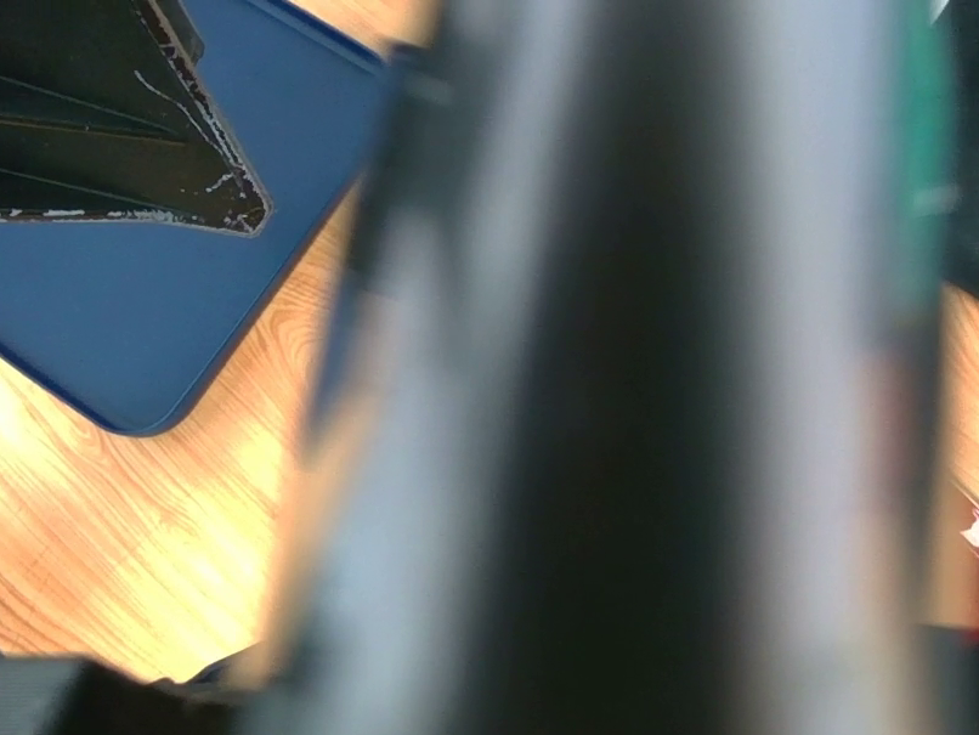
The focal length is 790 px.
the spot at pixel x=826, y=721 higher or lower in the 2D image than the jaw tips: lower
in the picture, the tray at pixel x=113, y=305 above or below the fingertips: above
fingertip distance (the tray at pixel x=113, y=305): 26.6 cm
